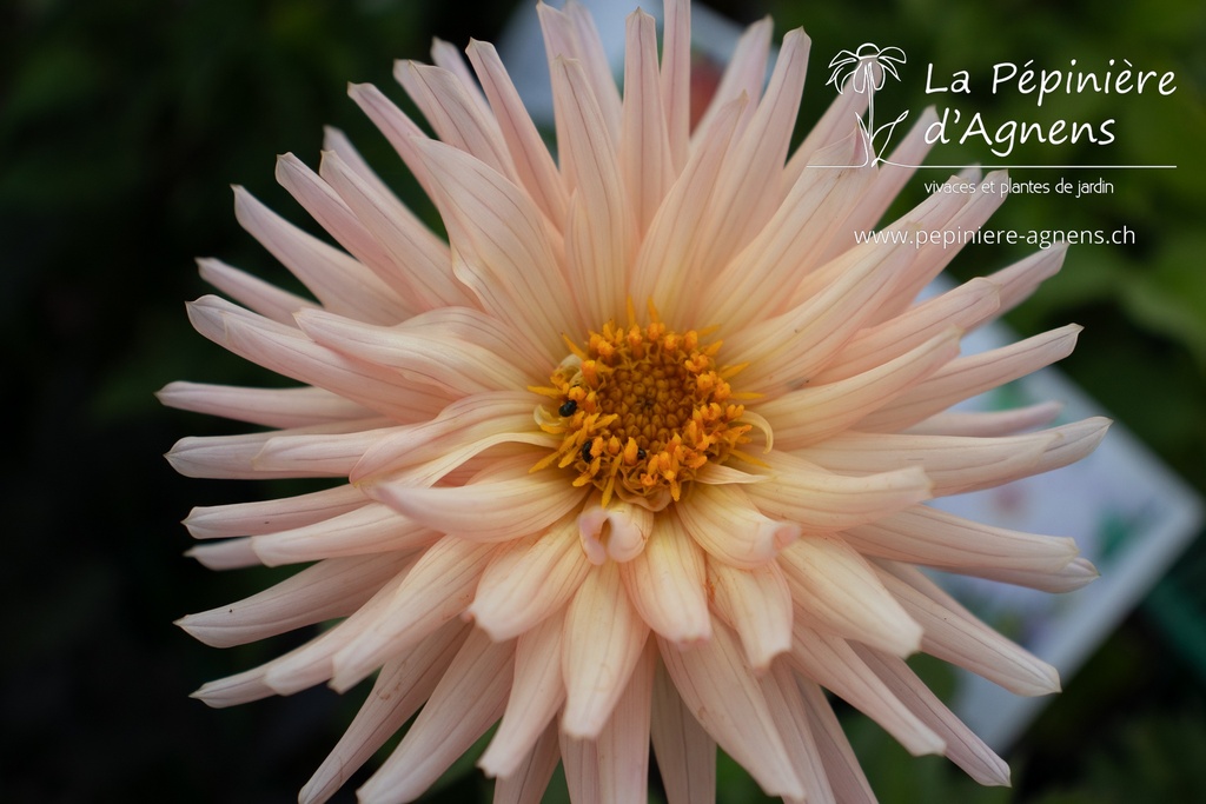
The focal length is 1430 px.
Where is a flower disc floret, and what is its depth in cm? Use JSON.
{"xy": [641, 411], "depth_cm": 19.2}
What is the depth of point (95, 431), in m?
0.28
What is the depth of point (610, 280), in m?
0.19
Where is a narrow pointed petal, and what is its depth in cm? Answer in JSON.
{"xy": [965, 636], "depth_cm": 17.0}
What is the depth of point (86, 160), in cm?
28.3
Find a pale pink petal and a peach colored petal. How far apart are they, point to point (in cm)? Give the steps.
Pale pink petal: at (592, 199), depth ≈ 17.8 cm
Peach colored petal: at (311, 361), depth ≈ 17.2 cm
Difference across the image ≈ 3.9 cm
Depth difference = 17.8 − 17.2 = 0.6 cm
Distance = √(difference across the image² + depth difference²) = √(3.9² + 0.6²) = 3.9 cm
